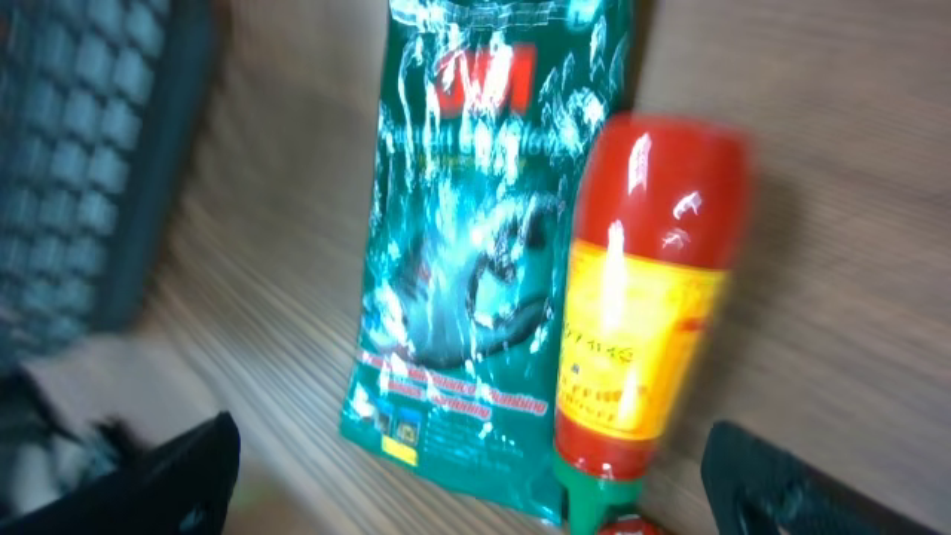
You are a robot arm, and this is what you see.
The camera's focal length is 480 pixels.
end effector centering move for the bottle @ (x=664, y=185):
7 centimeters right / 3 centimeters up
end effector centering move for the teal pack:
2 centimeters right / 6 centimeters up
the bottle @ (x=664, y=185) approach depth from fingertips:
9 centimeters
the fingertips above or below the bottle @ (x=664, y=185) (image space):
below
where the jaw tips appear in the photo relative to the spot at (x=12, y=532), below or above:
above
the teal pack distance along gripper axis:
19 centimeters
